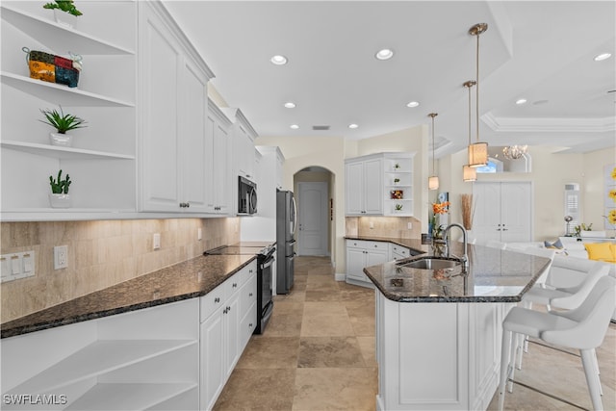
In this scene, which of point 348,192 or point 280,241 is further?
point 348,192

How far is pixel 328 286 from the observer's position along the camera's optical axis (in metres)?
5.30

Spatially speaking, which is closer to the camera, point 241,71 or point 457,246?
point 241,71

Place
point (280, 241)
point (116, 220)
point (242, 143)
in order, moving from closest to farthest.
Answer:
point (116, 220) → point (242, 143) → point (280, 241)

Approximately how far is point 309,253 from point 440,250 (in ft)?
20.5

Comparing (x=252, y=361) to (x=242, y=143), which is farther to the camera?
(x=242, y=143)

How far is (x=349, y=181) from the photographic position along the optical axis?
18.8 feet

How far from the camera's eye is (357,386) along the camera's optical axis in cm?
225

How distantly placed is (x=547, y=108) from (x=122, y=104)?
6.25m

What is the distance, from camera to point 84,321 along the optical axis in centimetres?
132

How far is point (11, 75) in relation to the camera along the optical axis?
1.11 metres

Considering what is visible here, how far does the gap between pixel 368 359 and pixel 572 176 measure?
27.5 ft

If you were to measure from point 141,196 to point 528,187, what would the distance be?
922 centimetres

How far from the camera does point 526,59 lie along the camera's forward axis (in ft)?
9.64

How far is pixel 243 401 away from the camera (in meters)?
2.08

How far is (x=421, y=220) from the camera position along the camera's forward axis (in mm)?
5164

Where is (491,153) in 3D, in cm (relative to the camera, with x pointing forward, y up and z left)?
(786, 145, -511)

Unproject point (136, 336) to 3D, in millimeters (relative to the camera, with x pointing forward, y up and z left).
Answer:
(1687, -784, 1028)

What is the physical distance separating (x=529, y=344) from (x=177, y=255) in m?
3.69

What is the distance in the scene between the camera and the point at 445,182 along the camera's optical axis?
25.7 ft

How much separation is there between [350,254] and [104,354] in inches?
175

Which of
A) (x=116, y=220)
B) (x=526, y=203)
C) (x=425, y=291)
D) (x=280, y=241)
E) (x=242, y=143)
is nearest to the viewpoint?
(x=425, y=291)

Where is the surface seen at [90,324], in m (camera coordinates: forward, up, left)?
(1.62, -0.68, 1.25)
